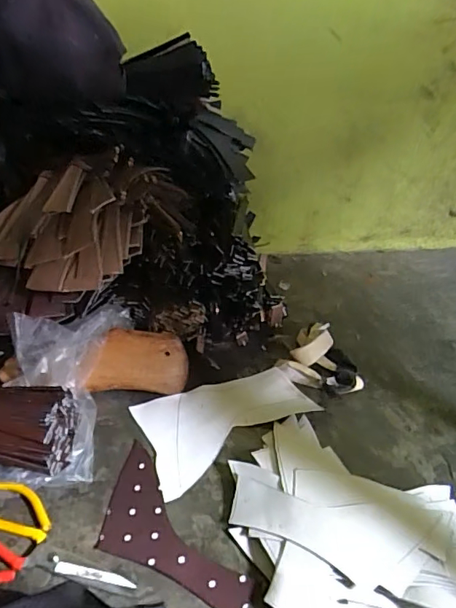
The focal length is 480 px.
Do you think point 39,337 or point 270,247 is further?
point 270,247

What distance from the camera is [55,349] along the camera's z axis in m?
0.613

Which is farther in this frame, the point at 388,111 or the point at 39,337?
the point at 388,111

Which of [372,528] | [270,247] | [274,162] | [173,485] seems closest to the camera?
[372,528]

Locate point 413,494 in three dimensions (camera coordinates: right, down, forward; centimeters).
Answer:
(20.8, 21.5, 55.0)

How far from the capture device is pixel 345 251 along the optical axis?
41.56 inches

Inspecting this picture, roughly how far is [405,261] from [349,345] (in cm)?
35.4

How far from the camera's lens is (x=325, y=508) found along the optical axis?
1.608 feet

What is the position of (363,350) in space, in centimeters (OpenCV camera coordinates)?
(21.5, 7.5, 78.2)

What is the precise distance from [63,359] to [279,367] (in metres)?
0.307

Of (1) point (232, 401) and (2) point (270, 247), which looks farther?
(2) point (270, 247)

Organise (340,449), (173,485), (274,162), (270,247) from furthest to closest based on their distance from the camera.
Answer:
(270,247) > (274,162) > (340,449) > (173,485)

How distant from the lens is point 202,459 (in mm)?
573

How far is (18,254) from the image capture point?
23.26 inches

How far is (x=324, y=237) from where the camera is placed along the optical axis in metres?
1.029

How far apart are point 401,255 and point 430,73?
1.165 ft

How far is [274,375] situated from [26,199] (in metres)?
0.415

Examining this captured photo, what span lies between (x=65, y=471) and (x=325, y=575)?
0.293m

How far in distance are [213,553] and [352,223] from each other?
29.04 inches

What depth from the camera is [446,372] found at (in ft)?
2.453

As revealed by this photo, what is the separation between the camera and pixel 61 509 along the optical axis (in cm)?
50.8

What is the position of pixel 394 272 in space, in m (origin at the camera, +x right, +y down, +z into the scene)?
(0.335, -0.063, 0.995)

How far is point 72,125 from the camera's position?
2.038 ft
